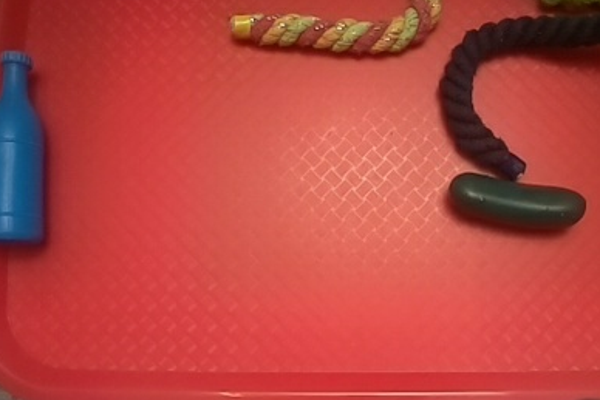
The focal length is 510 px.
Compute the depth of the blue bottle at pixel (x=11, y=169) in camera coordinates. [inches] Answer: About 10.9 inches
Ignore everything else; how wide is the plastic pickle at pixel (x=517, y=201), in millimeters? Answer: About 23 millimeters
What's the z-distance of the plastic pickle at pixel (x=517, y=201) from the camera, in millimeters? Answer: About 273 millimeters
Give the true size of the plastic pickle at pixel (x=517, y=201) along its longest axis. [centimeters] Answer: About 7.4 centimeters
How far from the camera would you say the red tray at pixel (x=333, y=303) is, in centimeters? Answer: About 28.9 centimeters
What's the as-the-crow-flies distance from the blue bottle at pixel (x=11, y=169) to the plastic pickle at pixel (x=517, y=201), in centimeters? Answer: About 28.0 centimeters
